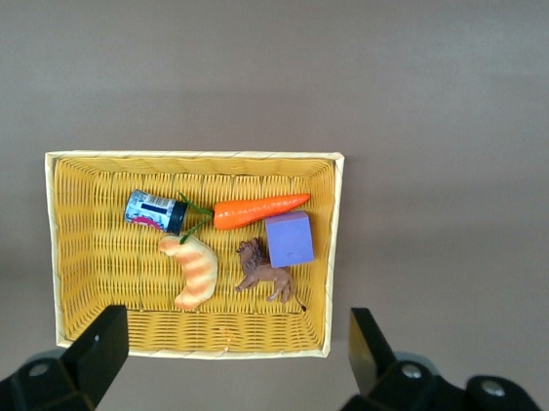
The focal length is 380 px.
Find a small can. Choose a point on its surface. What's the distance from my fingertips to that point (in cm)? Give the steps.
Where the fingertips would meet: pixel (242, 315), depth ≈ 16.4 cm
Small can: pixel (162, 213), depth ≈ 51.4 cm
Forward = object depth - fingertip depth = 51.4 - 16.4 = 35.0 cm
Right of the fingertips ≈ -13.3 cm
Down from the fingertips ≈ -1.2 cm
Total distance = √(forward² + right² + down²) = √(35.0² + (-13.3)² + (-1.2)²) = 37.5 cm
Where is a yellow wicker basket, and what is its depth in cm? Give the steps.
Position in the image: (107, 259)
Edge pixels: (53, 254), (334, 256)
Size in the image = √((334 - 53)² + (256 - 254)²) = 281 px
Real size ≈ 38.3 cm
Depth = focal length · real size / size in the image = 380 · 38.3 / 281 = 51.8 cm
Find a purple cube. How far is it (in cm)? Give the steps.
Position in the image: (290, 241)
Edge pixels: (286, 213), (293, 264)
Size in the image = √((293 - 286)² + (264 - 213)²) = 51 px
Real size ≈ 7.0 cm
Depth = focal length · real size / size in the image = 380 · 7.0 / 51 = 52.2 cm
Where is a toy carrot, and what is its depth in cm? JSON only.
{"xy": [233, 213], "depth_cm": 53.0}
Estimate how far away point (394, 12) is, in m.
0.530
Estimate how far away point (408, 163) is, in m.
0.561
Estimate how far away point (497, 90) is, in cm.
54.8
